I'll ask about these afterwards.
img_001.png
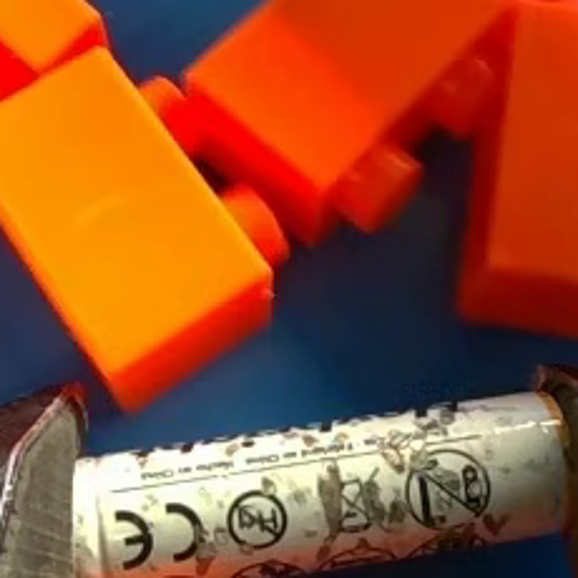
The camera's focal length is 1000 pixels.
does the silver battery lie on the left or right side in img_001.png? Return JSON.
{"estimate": "right"}
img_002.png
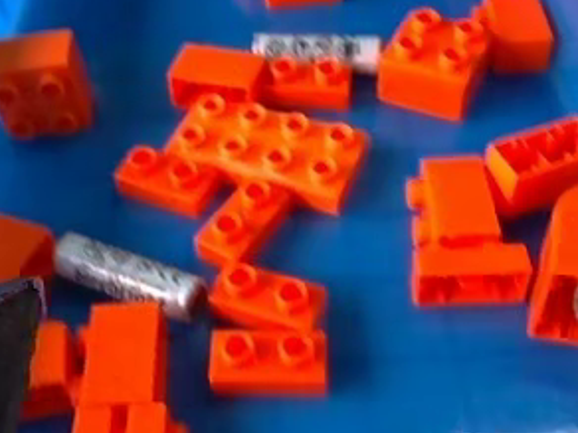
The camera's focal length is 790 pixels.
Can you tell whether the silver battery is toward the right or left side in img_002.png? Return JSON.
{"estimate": "left"}
